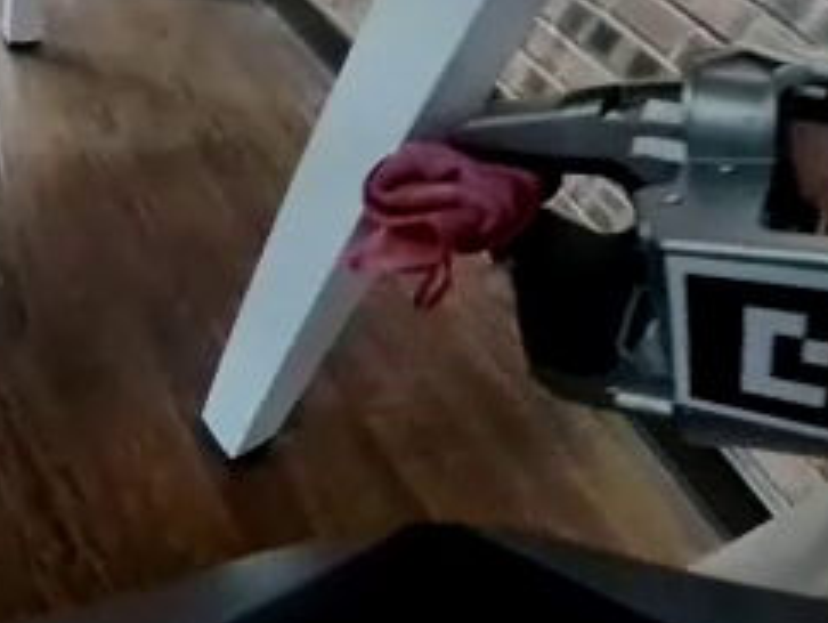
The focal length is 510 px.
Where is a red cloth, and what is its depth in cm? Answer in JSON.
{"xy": [432, 203], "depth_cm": 20.5}
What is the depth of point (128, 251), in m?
0.531
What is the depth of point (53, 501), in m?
0.334
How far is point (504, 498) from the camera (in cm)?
54.5
